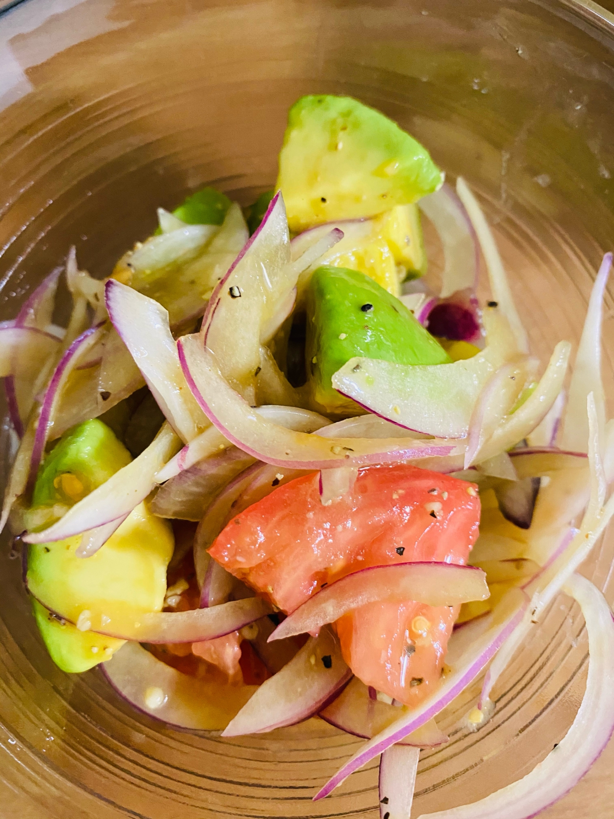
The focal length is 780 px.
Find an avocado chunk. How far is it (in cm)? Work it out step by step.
Pixel: (100, 571)
Opposite edges: (90, 667), (95, 419)
Span in the image = √((95 − 90)² + (667 − 419)²) = 248 px
Physical span ≈ 3.9 cm
Distance = focal length × physical span ÷ span in the image = 780 × 3.9 ÷ 248 = 12.3 cm
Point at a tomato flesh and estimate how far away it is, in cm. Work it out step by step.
Pixel: (357, 542)
Opposite edges: (249, 507), (455, 611)
Span in the image = √((455 − 249)² + (611 − 507)²) = 231 px
Physical span ≈ 3.6 cm
Distance = focal length × physical span ÷ span in the image = 780 × 3.6 ÷ 231 = 12.2 cm
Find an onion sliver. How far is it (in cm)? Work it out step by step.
Pixel: (278, 436)
Opposite edges: (190, 387), (448, 453)
Span in the image = √((448 − 190)² + (453 − 387)²) = 266 px
Physical span ≈ 4.1 cm
Distance = focal length × physical span ÷ span in the image = 780 × 4.1 ÷ 266 = 12.0 cm
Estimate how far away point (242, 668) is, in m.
0.134
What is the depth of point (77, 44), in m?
0.151
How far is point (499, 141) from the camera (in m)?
0.168
